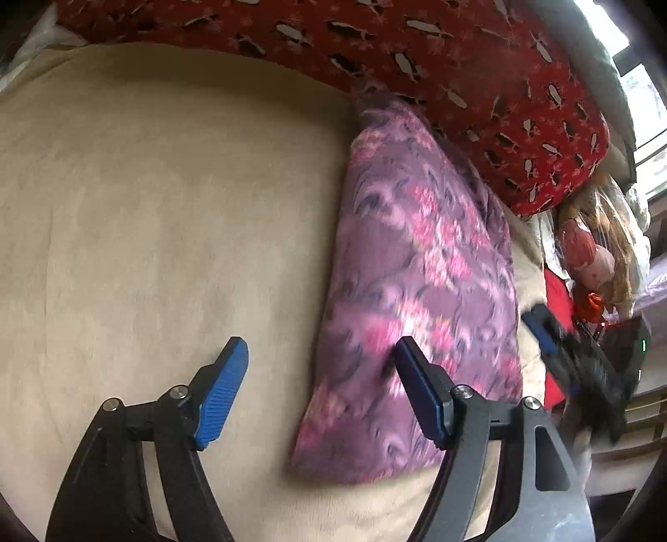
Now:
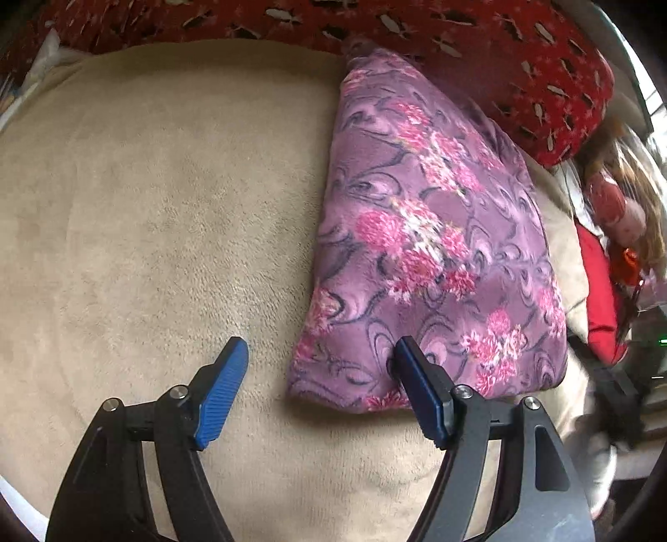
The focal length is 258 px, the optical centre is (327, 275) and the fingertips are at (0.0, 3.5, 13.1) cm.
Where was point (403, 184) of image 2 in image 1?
[406, 287]
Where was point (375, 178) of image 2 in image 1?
[386, 286]
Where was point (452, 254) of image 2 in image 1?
[439, 348]
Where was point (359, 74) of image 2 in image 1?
[376, 139]
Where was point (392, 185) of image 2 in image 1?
[398, 291]
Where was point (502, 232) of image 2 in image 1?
[482, 315]
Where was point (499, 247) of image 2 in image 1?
[478, 330]
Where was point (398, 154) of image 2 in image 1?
[408, 256]
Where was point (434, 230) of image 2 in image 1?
[426, 327]
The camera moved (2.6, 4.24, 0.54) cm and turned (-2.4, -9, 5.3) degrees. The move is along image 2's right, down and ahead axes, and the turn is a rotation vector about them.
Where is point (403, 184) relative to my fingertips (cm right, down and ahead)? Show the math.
Same point in image 1: (406, 287)
Lens distortion: too large to triangulate
Depth by eye ≈ 12.7 cm
Right of the camera ≈ 4.1 cm
Down from the camera ≈ -4.8 cm
From the fingertips = (right, down, depth) - fingertips = (4.1, -4.8, 12.7) - (0.0, 3.5, 13.1) = (4.1, -8.3, -0.4) cm
Would the fingertips close on that exact spot? no
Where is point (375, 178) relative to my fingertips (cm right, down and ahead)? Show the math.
Same point in image 1: (386, 286)
Lens distortion: too large to triangulate
Depth by eye ≈ 12.4 cm
Right of the camera ≈ 2.5 cm
Down from the camera ≈ -5.0 cm
From the fingertips = (right, down, depth) - fingertips = (2.5, -5.0, 12.4) - (0.0, 3.5, 13.1) = (2.5, -8.5, -0.7) cm
Would the fingertips close on that exact spot? no
